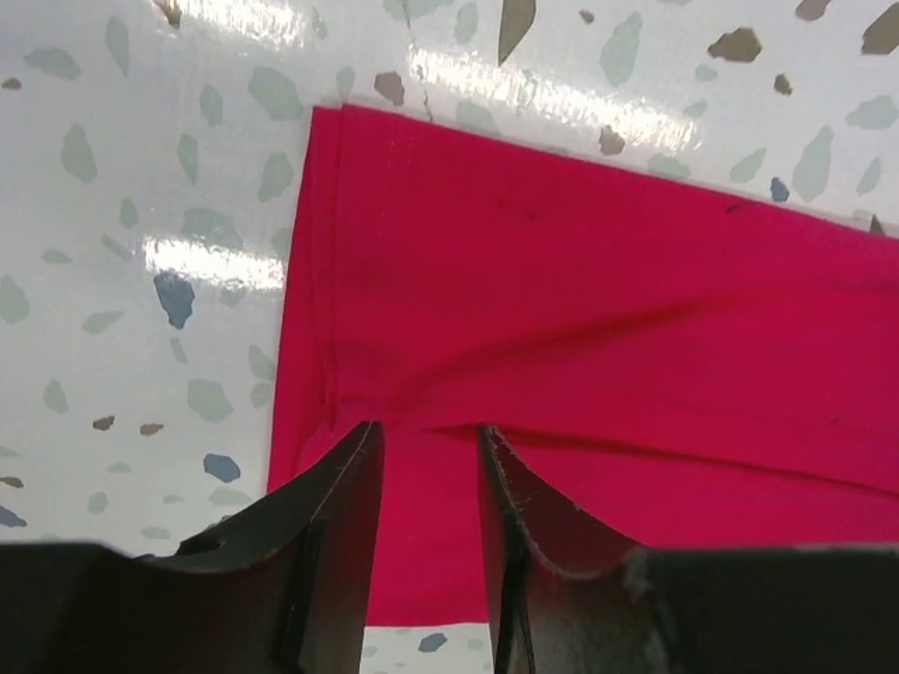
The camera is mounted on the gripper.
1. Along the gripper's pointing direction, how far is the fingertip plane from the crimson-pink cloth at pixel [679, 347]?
Approx. 6.5 cm
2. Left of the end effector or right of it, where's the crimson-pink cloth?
Right
